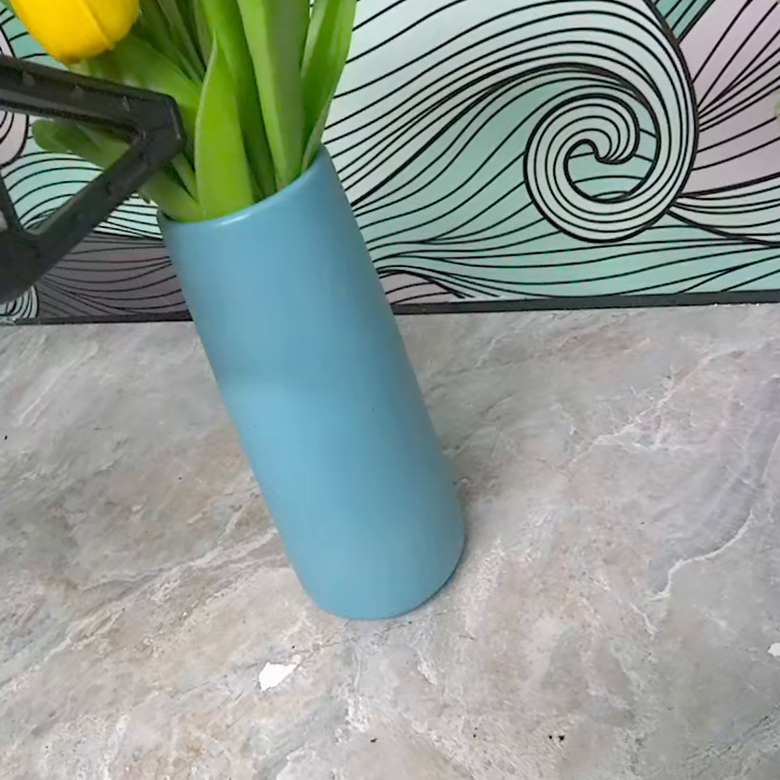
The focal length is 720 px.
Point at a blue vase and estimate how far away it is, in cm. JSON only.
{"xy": [291, 313], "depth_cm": 27.9}
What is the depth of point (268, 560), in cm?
45.6
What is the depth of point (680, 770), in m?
0.312
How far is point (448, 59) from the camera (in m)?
0.495
